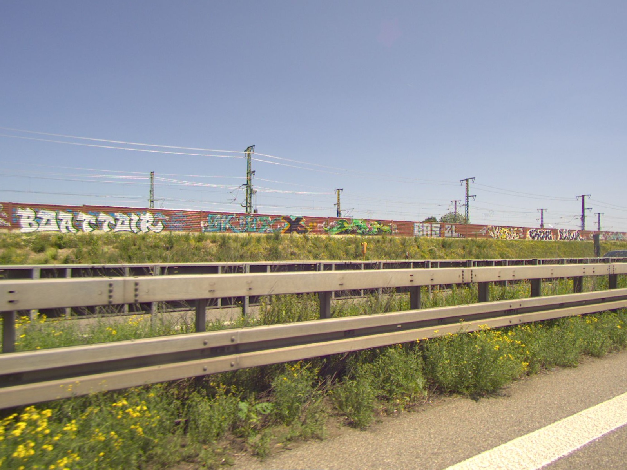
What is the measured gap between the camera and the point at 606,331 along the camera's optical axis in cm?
606

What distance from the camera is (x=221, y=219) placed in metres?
38.4

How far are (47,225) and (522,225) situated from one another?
222ft

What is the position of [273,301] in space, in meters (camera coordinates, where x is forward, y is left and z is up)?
(5.01, 0.52, -0.84)

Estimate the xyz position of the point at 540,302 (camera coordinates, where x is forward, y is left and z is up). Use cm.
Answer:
(568, -327, -93)

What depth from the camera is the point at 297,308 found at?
17.1ft

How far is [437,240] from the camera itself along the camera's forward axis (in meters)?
52.1

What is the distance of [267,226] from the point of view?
41165mm

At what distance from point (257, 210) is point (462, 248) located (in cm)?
2792

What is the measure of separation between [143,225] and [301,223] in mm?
16673

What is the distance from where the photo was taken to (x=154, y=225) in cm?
3500

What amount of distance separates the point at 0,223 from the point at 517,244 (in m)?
62.9

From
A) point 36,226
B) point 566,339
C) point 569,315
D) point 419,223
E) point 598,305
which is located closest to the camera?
point 566,339

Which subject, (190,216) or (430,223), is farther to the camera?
(430,223)

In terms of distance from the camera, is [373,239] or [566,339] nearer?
[566,339]

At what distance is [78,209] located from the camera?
31.7 metres

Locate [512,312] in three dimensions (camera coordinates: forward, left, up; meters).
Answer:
(5.21, -2.64, -0.99)

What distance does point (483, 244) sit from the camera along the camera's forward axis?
54.4 m

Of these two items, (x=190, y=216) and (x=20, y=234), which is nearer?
(x=20, y=234)

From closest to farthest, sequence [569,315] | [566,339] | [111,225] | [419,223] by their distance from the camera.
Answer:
[566,339] < [569,315] < [111,225] < [419,223]

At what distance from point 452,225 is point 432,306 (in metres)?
56.0

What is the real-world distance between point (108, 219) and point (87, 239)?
317cm

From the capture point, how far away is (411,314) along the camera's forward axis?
4.10 m
